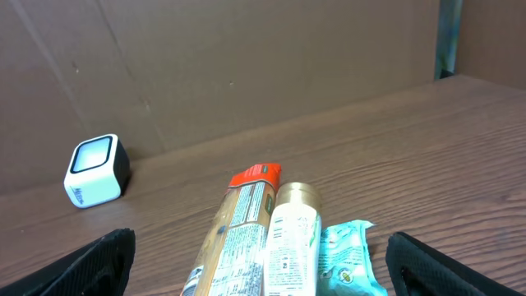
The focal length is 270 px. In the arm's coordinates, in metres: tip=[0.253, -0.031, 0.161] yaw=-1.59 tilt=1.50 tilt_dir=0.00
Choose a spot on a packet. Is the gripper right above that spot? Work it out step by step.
Packet: pixel (238, 230)
Where the gripper would land: below the picture
Gap right in the picture ≈ -0.051 m
Gap up in the picture ≈ 0.128 m
Picture right, in the arm's axes = (cos(yaw), sin(yaw)) = (cos(-1.59), sin(-1.59)) = (-0.019, -1.000)
Picture up, in the arm's axes = (-sin(yaw), cos(yaw)) = (1.000, -0.019)
Move = gap right × picture right + gap up × picture up = -0.051 × (-0.019, -1.000) + 0.128 × (1.000, -0.019) = (0.129, 0.049) m
Goal = tip + move = (0.253, -0.031) + (0.129, 0.049) = (0.382, 0.018) m
Distance to move = √(0.129² + 0.049²) = 0.138 m
Lined up (within 0.02 m)? 0.138 ≥ 0.02, so no
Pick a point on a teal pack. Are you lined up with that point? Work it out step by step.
Teal pack: pixel (349, 259)
Where the gripper would land: below the picture
Gap right in the picture ≈ 0.048 m
Gap up in the picture ≈ 0.094 m
Picture right, in the arm's axes = (cos(yaw), sin(yaw)) = (cos(-1.59), sin(-1.59)) = (-0.019, -1.000)
Picture up, in the arm's axes = (-sin(yaw), cos(yaw)) = (1.000, -0.019)
Move = gap right × picture right + gap up × picture up = 0.048 × (-0.019, -1.000) + 0.094 × (1.000, -0.019) = (0.093, -0.050) m
Goal = tip + move = (0.253, -0.031) + (0.093, -0.050) = (0.346, -0.081) m
Distance to move = √(0.093² + (-0.050)²) = 0.106 m
Lined up (within 0.02 m)? 0.106 ≥ 0.02, so no
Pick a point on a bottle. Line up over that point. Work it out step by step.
Bottle: pixel (292, 234)
Where the gripper would land: below the picture
Gap right in the picture ≈ 0.003 m
Gap up in the picture ≈ 0.100 m
Picture right, in the arm's axes = (cos(yaw), sin(yaw)) = (cos(-1.59), sin(-1.59)) = (-0.019, -1.000)
Picture up, in the arm's axes = (-sin(yaw), cos(yaw)) = (1.000, -0.019)
Move = gap right × picture right + gap up × picture up = 0.003 × (-0.019, -1.000) + 0.100 × (1.000, -0.019) = (0.100, -0.005) m
Goal = tip + move = (0.253, -0.031) + (0.100, -0.005) = (0.353, -0.036) m
Distance to move = √(0.100² + (-0.005)²) = 0.100 m
Lined up already (within 0.02 m)? 0.100 ≥ 0.02, so no
